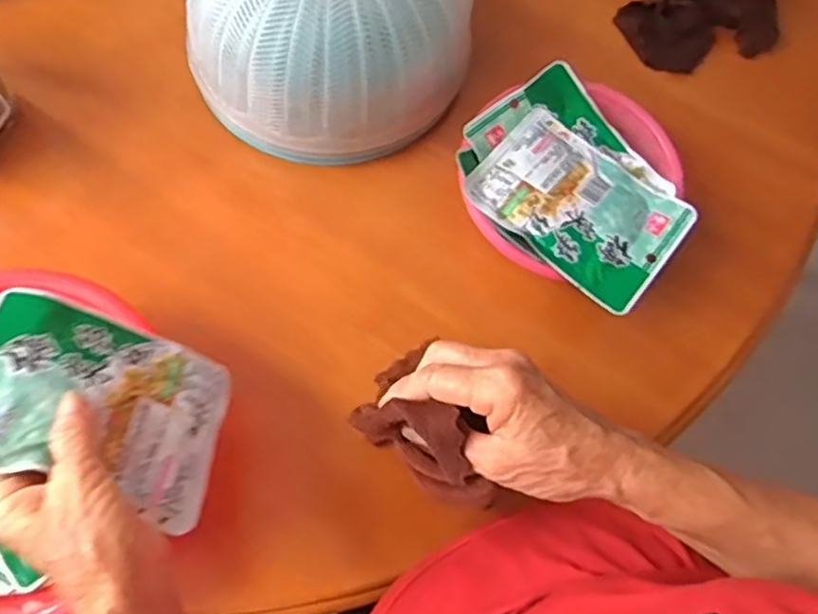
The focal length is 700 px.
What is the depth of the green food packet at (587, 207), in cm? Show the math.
Endpoints: (499, 142), (664, 268)
Actual size ≈ 16.1 cm
Apparent size = √((664 - 499)² + (268 - 142)²) = 208 px
Depth = focal length · actual size / apparent size = 700 · 16.1 / 208 = 54.2 cm
